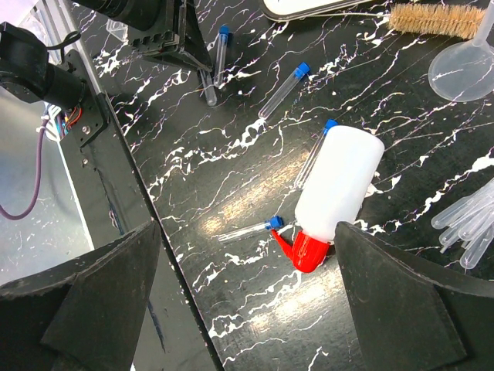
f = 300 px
Quick one: tapping the funnel at pixel (461, 69) to move it farther from the bottle at pixel (345, 165). right or left side, as seen in the image? left
The gripper is over the funnel at pixel (461, 69) and must go to the bottle at pixel (345, 165). Which way across the image should it move, right or left? left
